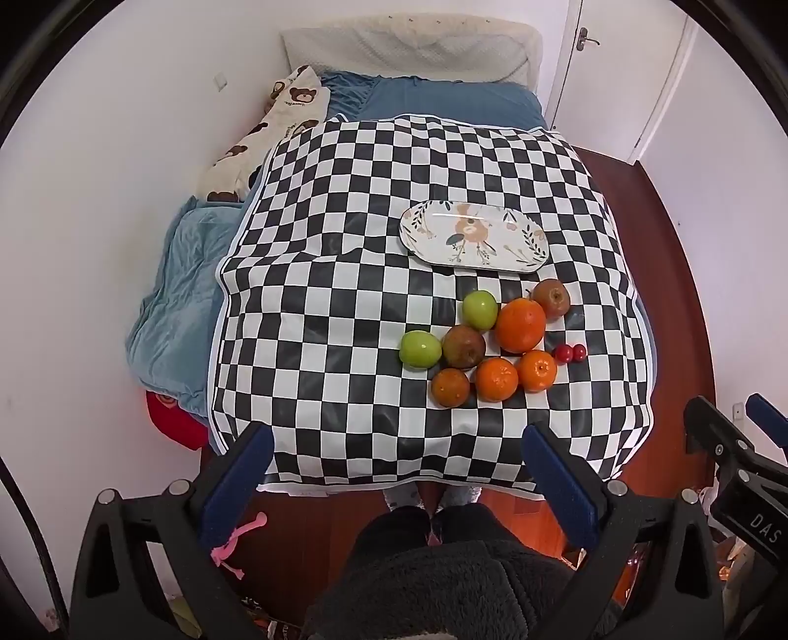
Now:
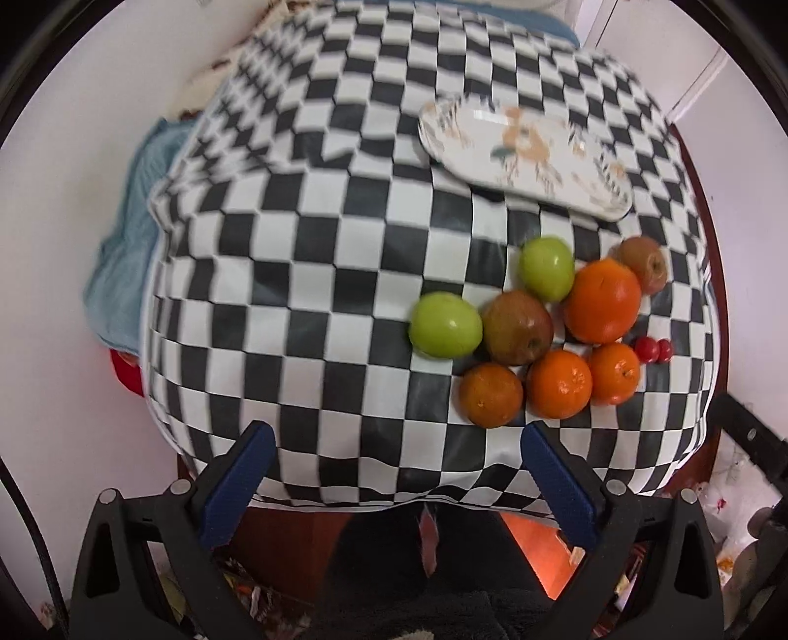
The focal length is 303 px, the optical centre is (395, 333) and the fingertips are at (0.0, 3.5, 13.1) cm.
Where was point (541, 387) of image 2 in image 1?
[482, 380]
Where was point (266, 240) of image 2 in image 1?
[312, 303]
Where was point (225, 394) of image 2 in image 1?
[285, 397]
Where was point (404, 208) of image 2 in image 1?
[392, 283]
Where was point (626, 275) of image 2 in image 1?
[532, 305]
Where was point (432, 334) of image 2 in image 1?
[411, 353]
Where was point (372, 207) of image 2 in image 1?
[374, 283]
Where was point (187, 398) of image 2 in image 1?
[256, 400]
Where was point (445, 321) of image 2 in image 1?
[418, 345]
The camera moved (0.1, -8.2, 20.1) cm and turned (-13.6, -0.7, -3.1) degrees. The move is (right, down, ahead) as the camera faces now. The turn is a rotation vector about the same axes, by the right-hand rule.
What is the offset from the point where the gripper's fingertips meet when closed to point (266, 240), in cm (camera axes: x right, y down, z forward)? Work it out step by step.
In image 1: (312, 303)
Lens distortion: too large to triangulate
Estimated depth: about 28.9 cm
Right of the camera: about -13.7 cm
Down from the camera: about -9.9 cm
Offset = (right, down, depth) - fingertips = (-13.7, -9.9, 28.9) - (0.0, 3.5, 13.1) = (-13.7, -13.4, 15.8) cm
Between the fingers? no
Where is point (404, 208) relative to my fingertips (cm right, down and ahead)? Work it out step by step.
In image 1: (392, 283)
Lens distortion: small
Without the rotation = (392, 283) rotated by (13.6, 0.7, 3.1) degrees = (401, 205)
Disparity in x = 401 - 404 = -3 px, too small to triangulate
Estimated depth: about 30.2 cm
Right of the camera: about 0.9 cm
Down from the camera: about -13.4 cm
Offset = (right, down, depth) - fingertips = (0.9, -13.4, 30.2) - (0.0, 3.5, 13.1) = (0.9, -16.9, 17.1) cm
Between the fingers? no
